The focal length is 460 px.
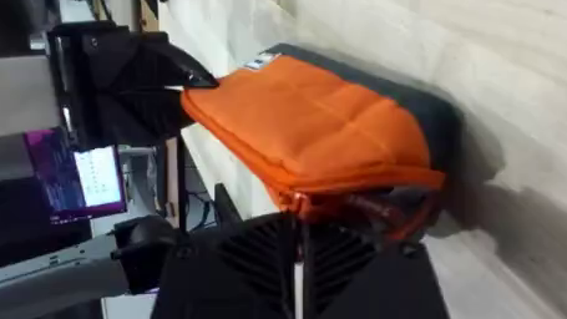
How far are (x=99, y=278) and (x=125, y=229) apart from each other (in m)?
0.066

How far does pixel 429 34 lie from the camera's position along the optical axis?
23.1cm

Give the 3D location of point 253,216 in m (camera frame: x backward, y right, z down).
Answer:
(-0.543, -0.035, 0.068)

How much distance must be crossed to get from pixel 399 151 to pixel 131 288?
0.420 meters

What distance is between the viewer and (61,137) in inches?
81.32

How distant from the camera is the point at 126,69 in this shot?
1.161 feet

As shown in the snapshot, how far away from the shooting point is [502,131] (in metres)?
0.197

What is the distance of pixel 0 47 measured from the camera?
375 mm

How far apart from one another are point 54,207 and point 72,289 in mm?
1973

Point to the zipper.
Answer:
(370, 203)

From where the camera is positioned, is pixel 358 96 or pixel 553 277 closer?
pixel 553 277

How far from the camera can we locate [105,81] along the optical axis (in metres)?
0.360

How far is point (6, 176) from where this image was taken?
3655 mm

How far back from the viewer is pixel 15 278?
0.483m

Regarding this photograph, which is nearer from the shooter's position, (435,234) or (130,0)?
(435,234)

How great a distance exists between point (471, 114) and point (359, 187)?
6.7 cm

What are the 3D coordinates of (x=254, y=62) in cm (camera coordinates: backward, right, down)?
(-33.2, -2.0, -6.9)
